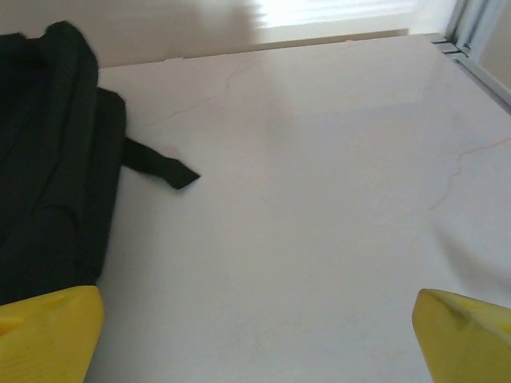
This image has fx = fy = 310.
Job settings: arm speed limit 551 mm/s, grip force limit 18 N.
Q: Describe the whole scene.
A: A pale surface with faint vein-like lines fills most of the view, and a black bag sits on its left side with a short strap sticking out. Yellow gripper fingers reach in from the lower left and lower right corners. Bright light falls near the top of the picture, and most of the surface is empty.
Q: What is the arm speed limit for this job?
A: 551 mm/s
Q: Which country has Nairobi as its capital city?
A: Nairobi is the capital city of Kenya.
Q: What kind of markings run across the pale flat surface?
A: Thin, brownish vein-like lines
Q: How far is the fingertip position from the backpack at (48,159) in centimetres?
A: 15.6
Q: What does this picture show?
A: A black fabric bag with a strap rests on a pale, veined surface, with two yellow gripper fingers at the bottom corners.
